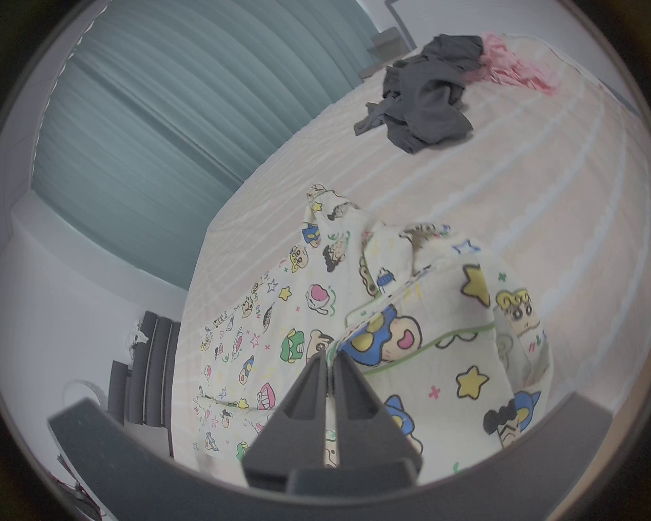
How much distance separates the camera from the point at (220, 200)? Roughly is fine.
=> Approximately 54 in.
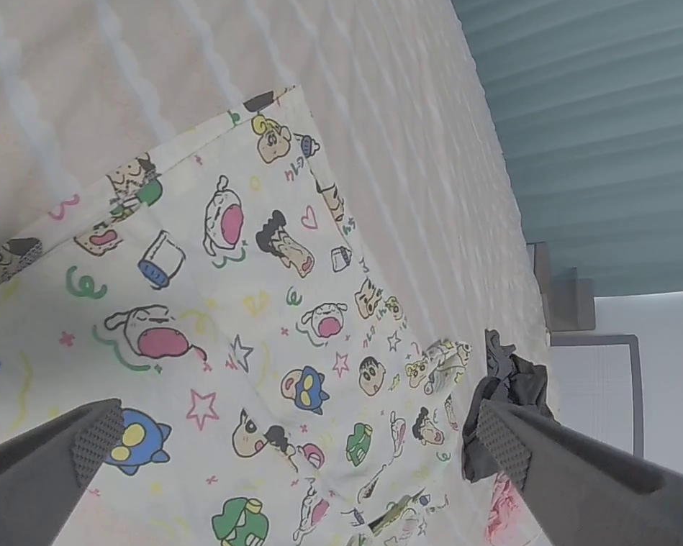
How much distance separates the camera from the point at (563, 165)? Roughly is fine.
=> Approximately 57 in.
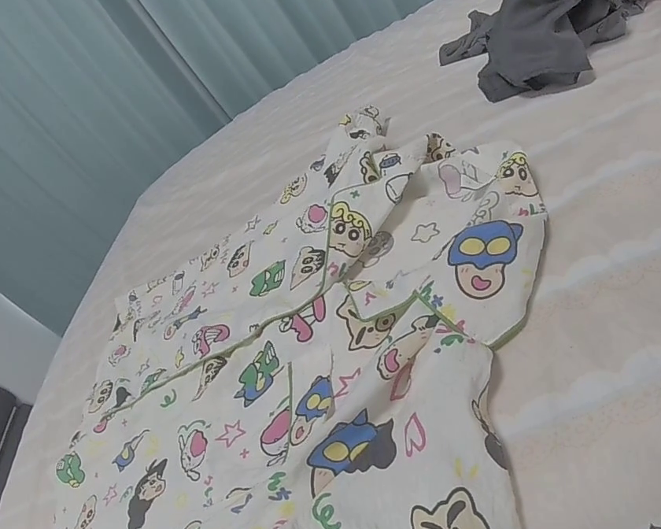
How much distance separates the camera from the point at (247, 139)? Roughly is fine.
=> Approximately 40 in.
